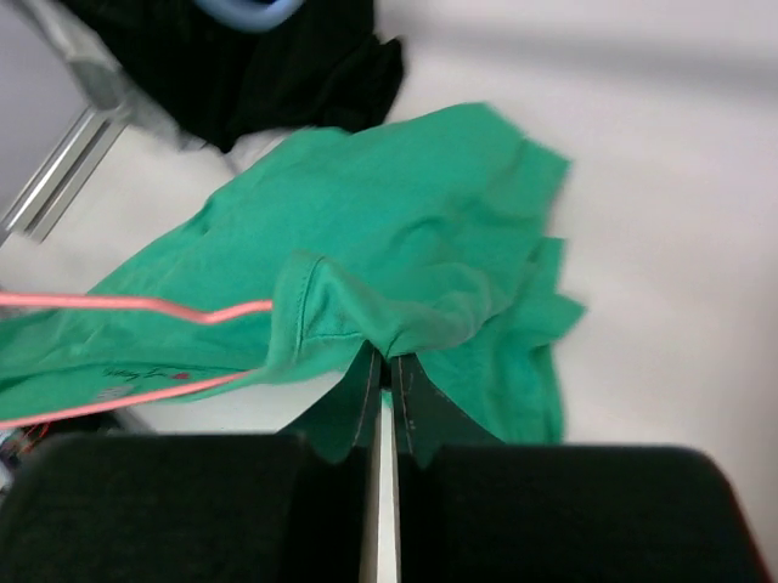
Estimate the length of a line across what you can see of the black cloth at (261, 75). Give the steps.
Physical span ~ 24.2 cm
Opposite edges: (129, 75), (402, 75)
Span in the image = 402 - 129 = 273 px
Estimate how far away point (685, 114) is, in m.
0.364
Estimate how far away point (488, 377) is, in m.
0.321
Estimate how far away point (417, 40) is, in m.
0.490
